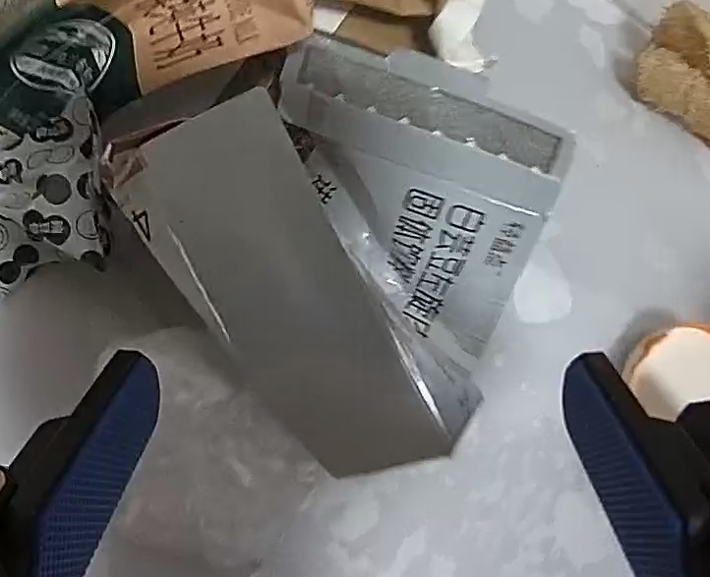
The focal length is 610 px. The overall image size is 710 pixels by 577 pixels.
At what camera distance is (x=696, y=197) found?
0.867 ft

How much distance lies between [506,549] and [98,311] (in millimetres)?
162

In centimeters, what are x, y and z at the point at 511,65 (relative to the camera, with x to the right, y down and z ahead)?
(7.0, -9.7, 24.6)

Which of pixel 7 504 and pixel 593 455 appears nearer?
pixel 7 504

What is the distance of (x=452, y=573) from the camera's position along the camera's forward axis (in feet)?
0.634

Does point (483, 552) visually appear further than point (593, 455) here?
Yes

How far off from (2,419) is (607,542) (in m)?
0.221

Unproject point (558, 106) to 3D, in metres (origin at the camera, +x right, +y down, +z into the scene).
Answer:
(0.091, -0.079, 0.249)

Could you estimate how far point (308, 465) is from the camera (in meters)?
0.188

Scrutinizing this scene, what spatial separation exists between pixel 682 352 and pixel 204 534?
0.171 m

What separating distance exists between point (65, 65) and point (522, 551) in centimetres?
21.7

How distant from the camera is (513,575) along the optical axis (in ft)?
0.654

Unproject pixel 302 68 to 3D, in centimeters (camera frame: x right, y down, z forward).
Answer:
(-1.5, -6.0, 15.6)

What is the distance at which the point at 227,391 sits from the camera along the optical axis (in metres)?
0.185

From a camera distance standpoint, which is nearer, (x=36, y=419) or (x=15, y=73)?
(x=15, y=73)

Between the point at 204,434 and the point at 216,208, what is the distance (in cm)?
8.4

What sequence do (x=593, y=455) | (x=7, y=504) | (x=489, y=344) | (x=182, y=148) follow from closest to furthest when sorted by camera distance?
(x=7, y=504), (x=593, y=455), (x=182, y=148), (x=489, y=344)

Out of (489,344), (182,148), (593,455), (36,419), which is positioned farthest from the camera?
(489,344)

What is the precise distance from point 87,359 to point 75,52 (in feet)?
0.301

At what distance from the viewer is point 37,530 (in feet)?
0.229

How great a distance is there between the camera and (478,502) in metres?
0.201

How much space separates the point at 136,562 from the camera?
0.166m

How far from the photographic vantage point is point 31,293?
0.564 ft
